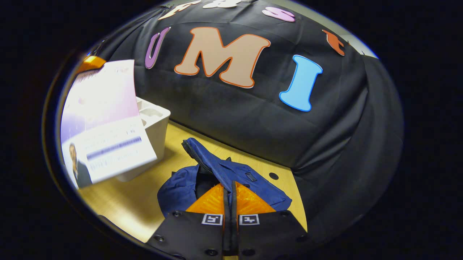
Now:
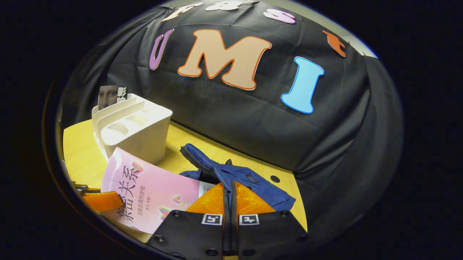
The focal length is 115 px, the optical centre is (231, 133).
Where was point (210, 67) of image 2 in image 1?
[208, 65]
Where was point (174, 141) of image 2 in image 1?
[173, 140]
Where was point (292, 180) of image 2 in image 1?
[290, 177]
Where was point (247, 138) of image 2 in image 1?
[245, 136]
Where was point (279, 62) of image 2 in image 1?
[278, 60]
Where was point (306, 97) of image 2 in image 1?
[304, 95]
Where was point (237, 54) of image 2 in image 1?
[235, 52]
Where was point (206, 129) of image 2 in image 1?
[204, 127]
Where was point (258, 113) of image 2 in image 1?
[256, 111]
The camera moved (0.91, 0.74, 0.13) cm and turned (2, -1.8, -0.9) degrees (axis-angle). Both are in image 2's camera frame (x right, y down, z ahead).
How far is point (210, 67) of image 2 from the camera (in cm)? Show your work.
In image 1: (208, 65)
Lens distortion: too large to triangulate
Depth ≈ 43.5 cm
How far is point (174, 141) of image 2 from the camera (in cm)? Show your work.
In image 1: (173, 140)
Lens distortion: too large to triangulate
Depth ≈ 51.1 cm
